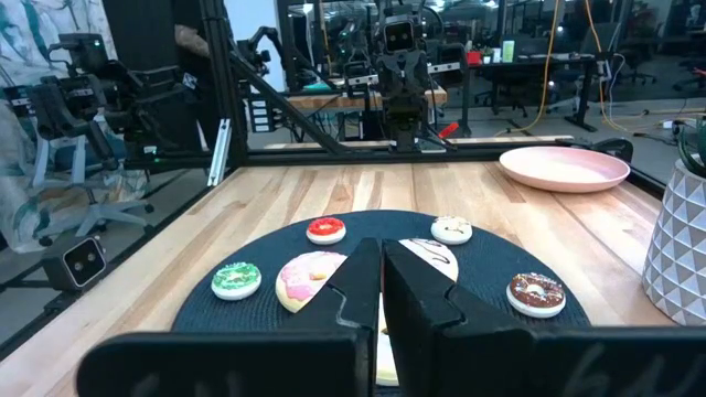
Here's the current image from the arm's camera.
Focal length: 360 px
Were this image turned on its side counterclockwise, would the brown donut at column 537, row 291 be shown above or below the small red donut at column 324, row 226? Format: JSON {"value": "above"}
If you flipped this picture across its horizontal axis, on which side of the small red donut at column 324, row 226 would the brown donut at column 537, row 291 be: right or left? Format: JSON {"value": "right"}
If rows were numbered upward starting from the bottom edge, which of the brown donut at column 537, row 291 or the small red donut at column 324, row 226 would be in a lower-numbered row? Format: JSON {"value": "the brown donut"}
